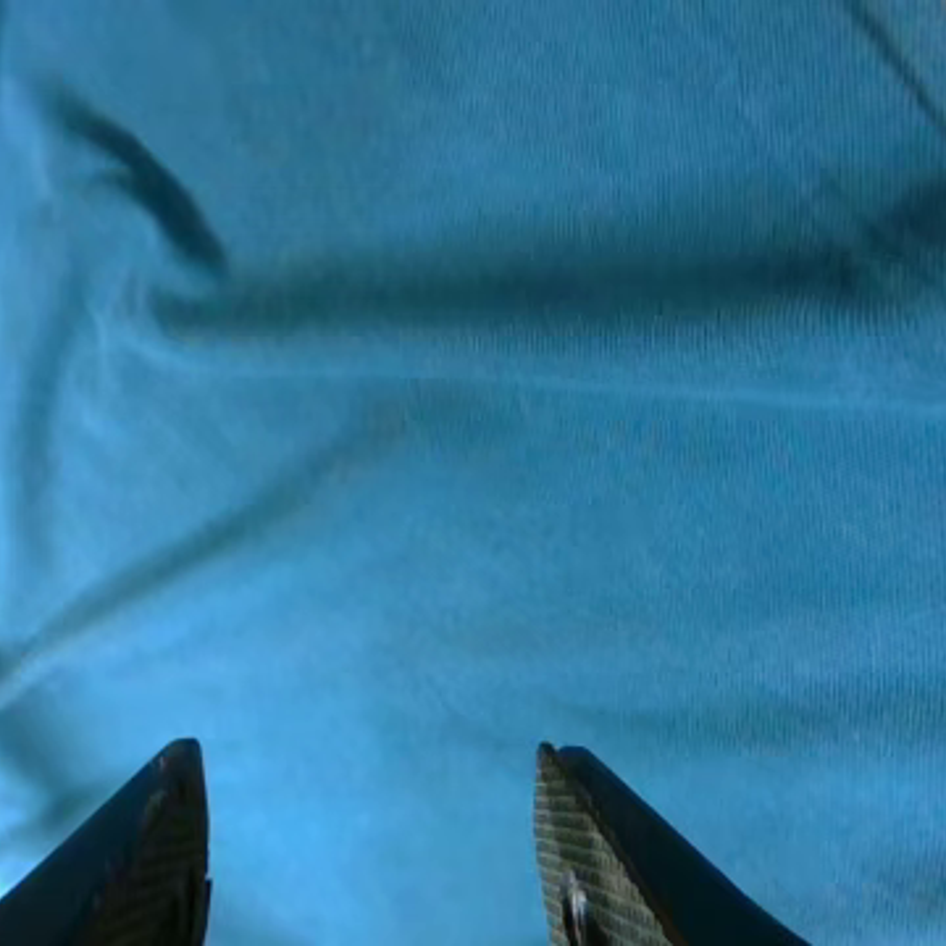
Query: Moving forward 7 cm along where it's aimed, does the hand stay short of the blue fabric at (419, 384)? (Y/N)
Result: Y
